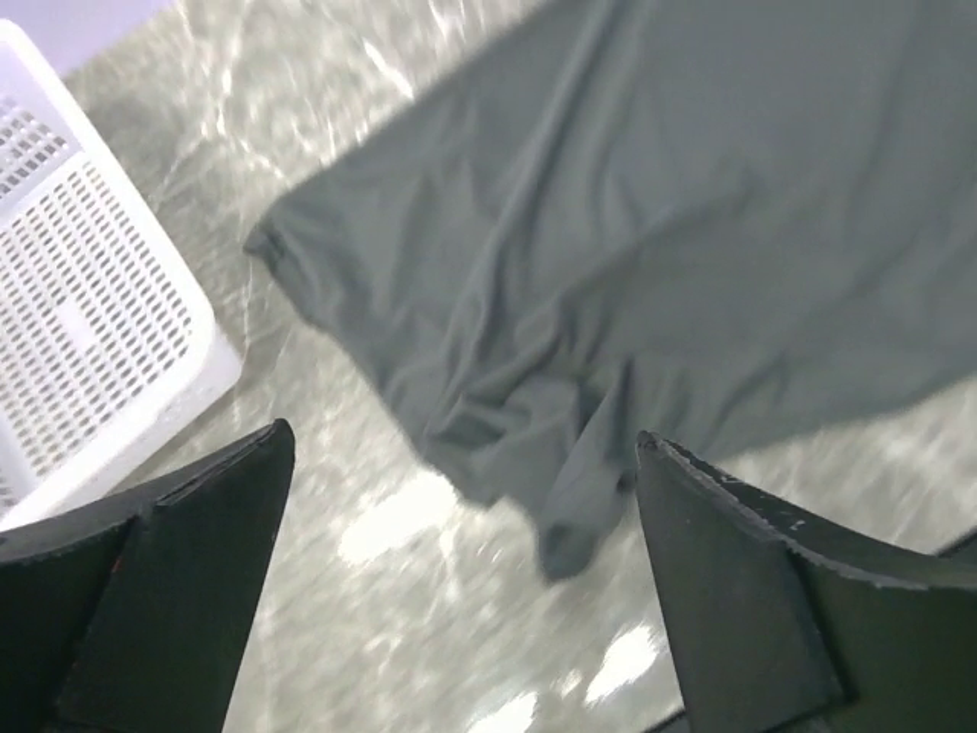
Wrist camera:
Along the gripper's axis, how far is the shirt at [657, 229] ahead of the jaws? The shirt at [657, 229]: 26cm.
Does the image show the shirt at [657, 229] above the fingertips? Yes.
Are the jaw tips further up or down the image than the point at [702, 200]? In the image, the jaw tips appear further down.
